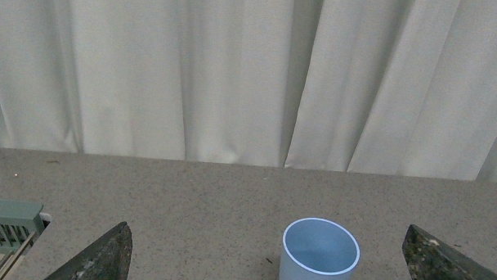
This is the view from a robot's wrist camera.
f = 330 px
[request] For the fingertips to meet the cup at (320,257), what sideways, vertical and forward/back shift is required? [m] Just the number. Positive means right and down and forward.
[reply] +0.09, +0.21, +0.21
